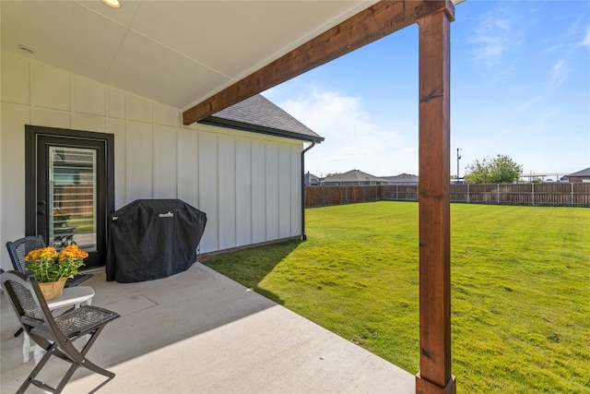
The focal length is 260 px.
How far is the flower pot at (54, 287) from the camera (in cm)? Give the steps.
Endpoints: (38, 285), (67, 279)
Actual span ≈ 22.5 cm
Apparent span = √((67 - 38)² + (285 - 279)²) = 30 px
Distance from the camera = focal length × actual span / apparent span = 260 × 22.5 / 30 = 195.0 cm
